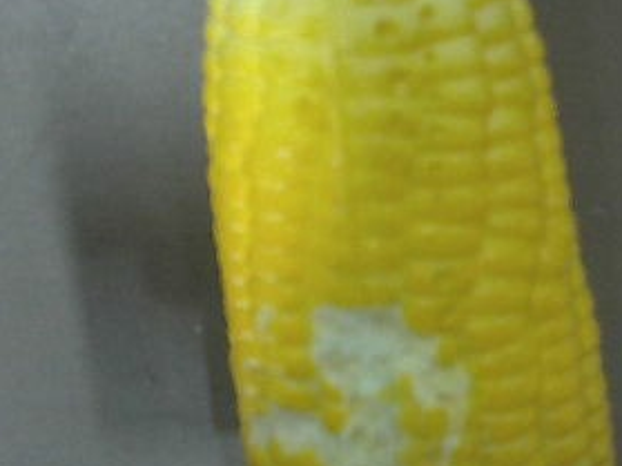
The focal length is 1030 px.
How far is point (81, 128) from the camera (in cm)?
15.0
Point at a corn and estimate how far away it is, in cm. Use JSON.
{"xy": [426, 426], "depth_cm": 11.9}
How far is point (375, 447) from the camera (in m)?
0.119
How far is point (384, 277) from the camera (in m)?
0.116
